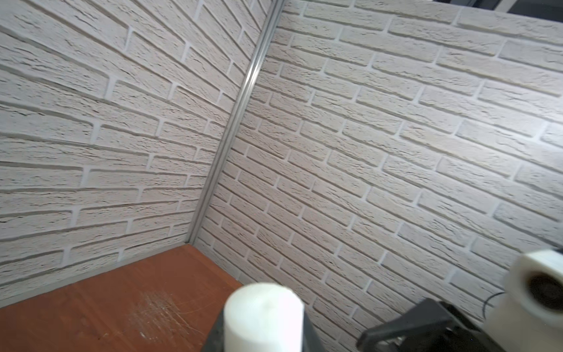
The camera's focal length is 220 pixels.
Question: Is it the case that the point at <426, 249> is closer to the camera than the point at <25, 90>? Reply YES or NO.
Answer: NO

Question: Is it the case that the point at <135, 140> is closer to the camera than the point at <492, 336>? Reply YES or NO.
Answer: NO

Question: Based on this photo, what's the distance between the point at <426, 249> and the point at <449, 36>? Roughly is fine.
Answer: about 51cm

